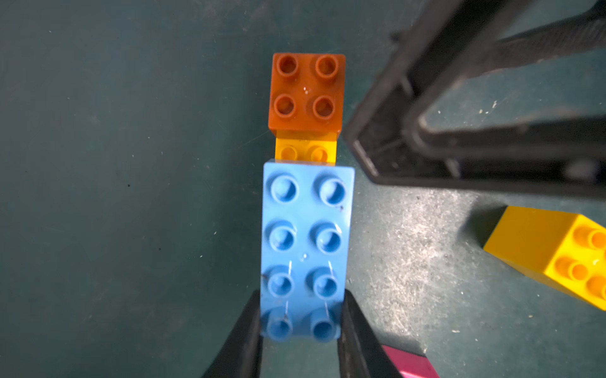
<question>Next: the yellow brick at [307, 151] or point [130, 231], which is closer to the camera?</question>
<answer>yellow brick at [307, 151]</answer>
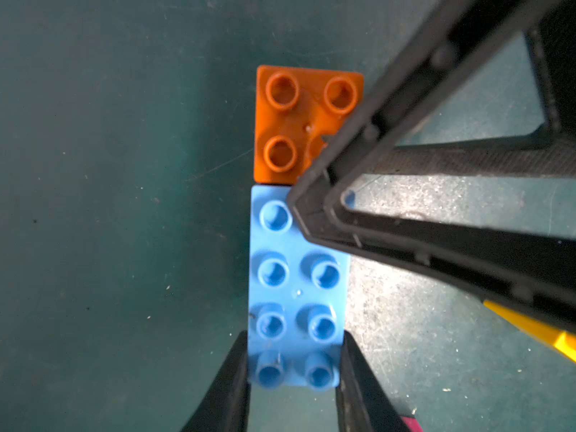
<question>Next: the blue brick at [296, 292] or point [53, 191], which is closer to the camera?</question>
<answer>blue brick at [296, 292]</answer>
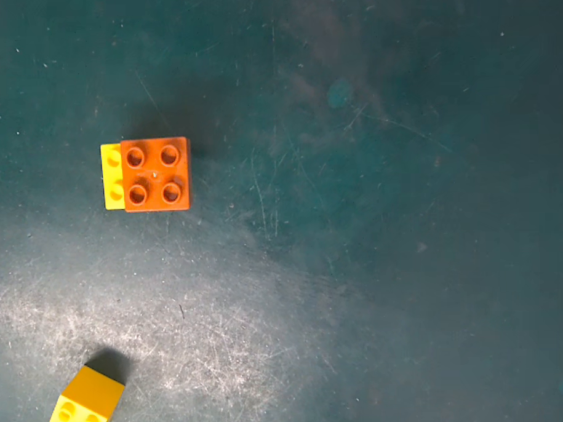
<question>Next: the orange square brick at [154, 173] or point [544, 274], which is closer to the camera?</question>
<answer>orange square brick at [154, 173]</answer>
